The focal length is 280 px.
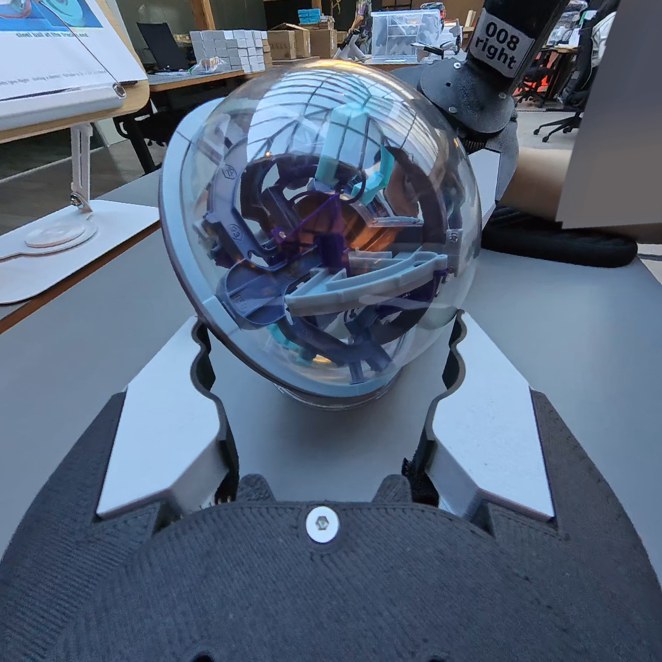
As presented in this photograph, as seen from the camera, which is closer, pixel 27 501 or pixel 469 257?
pixel 469 257

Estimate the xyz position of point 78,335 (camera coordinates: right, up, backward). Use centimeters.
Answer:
(-22.1, -0.4, -24.3)

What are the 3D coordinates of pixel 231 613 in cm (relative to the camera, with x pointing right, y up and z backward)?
(-1.5, -4.1, -4.1)

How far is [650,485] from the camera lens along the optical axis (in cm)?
15.5

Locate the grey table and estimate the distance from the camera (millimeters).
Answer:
(555,340), 229 millimeters

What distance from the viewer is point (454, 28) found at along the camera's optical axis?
1.773 m

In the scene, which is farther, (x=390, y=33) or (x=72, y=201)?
(x=390, y=33)

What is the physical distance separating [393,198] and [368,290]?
0.124ft

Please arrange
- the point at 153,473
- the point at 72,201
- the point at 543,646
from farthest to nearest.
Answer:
the point at 72,201 → the point at 153,473 → the point at 543,646

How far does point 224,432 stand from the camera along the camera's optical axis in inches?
2.81

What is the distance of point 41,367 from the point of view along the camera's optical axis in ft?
0.722

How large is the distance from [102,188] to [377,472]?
358.6 centimetres

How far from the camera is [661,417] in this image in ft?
0.598

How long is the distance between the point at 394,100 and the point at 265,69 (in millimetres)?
3754

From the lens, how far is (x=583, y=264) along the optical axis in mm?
301

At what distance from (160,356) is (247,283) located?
3.9 centimetres

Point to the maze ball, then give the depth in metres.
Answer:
[319, 229], 0.100 metres

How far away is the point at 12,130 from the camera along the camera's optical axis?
23.9 cm

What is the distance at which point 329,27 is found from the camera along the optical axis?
466.9cm
